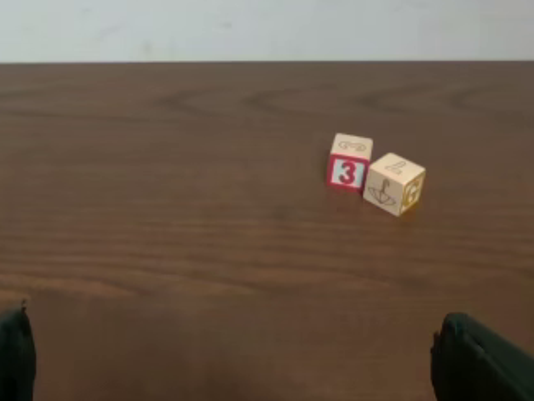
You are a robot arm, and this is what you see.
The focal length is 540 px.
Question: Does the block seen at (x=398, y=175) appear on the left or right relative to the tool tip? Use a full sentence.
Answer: The lateral correction needed for the block seen at (x=398, y=175) is to the right.

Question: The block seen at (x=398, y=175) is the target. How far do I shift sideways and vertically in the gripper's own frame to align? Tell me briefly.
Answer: It's 0.114m right and 0.107m down in the gripper's frame.

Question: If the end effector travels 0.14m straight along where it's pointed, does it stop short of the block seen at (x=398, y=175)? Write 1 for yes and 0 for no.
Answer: 1

